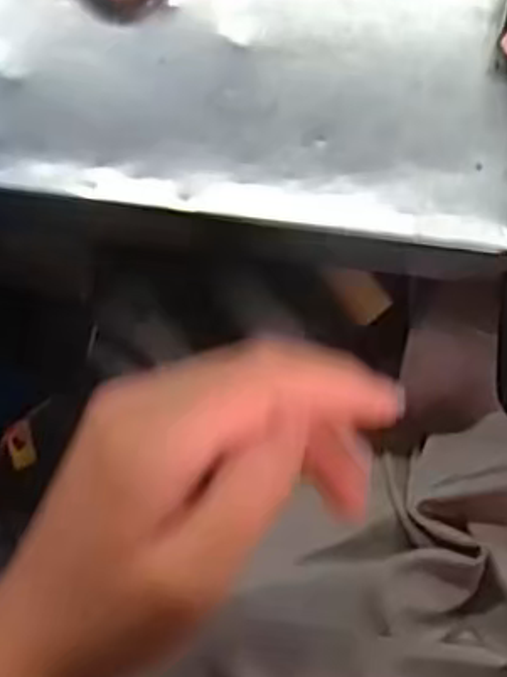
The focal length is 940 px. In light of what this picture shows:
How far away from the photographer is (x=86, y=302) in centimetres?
115.8

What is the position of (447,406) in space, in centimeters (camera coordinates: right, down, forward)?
(9.4, 3.3, 45.4)

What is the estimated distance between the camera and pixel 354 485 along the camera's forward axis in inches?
12.88

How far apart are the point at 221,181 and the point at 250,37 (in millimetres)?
65

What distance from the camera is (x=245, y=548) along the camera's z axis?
286 mm

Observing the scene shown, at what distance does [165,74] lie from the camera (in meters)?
0.392

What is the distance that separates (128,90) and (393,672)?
0.849 feet

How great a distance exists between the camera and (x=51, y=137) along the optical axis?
1.283 feet

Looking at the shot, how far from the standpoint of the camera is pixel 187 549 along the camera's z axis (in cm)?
28.2

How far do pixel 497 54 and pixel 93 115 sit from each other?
0.562 ft

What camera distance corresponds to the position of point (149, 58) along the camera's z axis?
39.3 cm

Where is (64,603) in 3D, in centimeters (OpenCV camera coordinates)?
(-5.4, 7.7, 29.5)

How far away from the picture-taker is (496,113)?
14.97 inches

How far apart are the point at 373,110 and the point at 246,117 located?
2.08 inches

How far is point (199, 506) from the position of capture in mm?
284

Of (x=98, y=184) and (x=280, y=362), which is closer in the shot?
(x=280, y=362)

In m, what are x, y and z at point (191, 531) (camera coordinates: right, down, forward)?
(-0.017, 0.055, 0.282)

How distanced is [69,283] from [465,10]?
32.18 inches

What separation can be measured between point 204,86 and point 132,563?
0.663 ft
